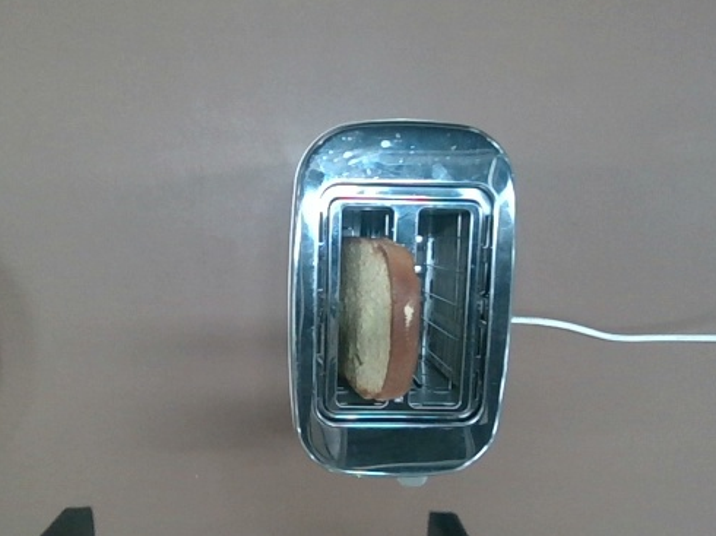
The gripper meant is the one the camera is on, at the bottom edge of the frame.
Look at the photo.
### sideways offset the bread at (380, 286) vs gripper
It comes to 0.060 metres right.

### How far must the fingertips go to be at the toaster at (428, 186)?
0.274 metres, roughly.

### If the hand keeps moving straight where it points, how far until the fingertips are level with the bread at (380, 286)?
Approx. 0.198 metres.

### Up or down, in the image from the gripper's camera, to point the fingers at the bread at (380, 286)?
I'd say up.

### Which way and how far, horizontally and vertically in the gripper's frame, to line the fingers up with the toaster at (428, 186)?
Shift 0.095 metres right and 0.123 metres up.

